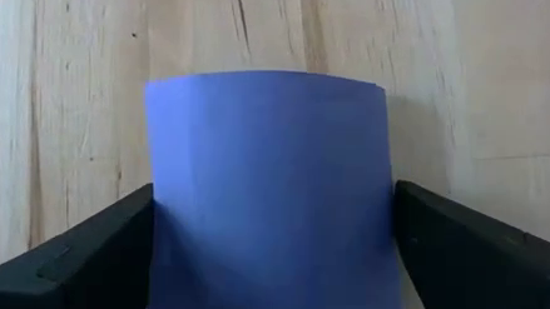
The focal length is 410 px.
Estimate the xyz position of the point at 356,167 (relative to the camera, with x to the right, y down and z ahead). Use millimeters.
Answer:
(18, 3, 93)

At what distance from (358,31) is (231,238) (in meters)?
0.062

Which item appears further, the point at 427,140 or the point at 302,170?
the point at 427,140

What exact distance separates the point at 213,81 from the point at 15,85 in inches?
2.28

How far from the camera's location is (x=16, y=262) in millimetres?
63

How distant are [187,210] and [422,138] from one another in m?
0.063

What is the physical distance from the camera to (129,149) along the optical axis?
0.339 feet

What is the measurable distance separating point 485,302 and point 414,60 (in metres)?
0.059

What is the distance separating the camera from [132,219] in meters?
0.082

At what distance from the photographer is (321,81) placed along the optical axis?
8.8 centimetres

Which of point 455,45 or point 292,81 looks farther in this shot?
point 455,45

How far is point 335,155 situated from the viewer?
0.293 feet

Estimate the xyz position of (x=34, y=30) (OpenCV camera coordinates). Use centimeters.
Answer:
(-6.4, -3.3, 10.1)

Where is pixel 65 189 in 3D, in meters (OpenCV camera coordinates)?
(-0.054, 0.009, 0.102)

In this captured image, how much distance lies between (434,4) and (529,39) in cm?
2.6

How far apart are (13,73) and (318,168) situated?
83mm

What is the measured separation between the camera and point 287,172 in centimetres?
8.5

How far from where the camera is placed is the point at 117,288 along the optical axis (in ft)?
0.247

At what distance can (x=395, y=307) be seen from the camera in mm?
100

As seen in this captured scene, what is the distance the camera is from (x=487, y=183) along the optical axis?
108mm

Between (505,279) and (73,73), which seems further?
(73,73)
